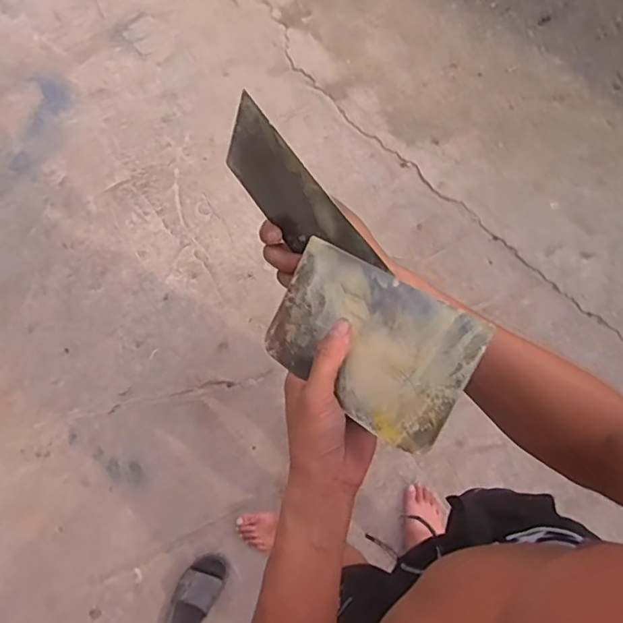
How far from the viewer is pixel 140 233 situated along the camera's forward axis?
170.5 cm

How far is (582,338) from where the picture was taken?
1.65 m

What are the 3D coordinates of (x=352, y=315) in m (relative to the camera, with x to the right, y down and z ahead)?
(0.032, 0.003, 0.410)

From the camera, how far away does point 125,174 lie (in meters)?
1.80

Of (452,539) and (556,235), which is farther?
(556,235)

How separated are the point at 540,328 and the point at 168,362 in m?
1.13

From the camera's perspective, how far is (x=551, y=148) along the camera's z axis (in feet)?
6.04

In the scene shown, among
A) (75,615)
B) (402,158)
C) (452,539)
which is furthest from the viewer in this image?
(402,158)

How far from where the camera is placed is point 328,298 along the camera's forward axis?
0.43 m

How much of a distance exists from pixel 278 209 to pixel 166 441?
1.16 m

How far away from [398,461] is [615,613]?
1.20 metres

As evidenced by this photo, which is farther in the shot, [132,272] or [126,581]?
[132,272]

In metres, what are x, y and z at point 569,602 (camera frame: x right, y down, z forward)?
(0.138, 0.156, 0.289)

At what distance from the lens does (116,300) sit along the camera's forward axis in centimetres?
163.2

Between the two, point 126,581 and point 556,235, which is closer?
point 126,581

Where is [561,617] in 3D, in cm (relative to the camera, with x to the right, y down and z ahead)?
(13.2, 16.1, 28.3)

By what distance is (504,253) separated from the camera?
1714 millimetres

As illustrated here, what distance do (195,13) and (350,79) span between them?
0.66 meters

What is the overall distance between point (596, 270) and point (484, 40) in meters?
0.94

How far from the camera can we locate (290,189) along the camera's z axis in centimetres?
43.7

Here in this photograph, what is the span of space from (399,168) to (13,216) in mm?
1286

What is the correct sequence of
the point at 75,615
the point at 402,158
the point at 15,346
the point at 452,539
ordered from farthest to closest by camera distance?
the point at 402,158
the point at 15,346
the point at 75,615
the point at 452,539

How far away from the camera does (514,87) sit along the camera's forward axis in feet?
6.26
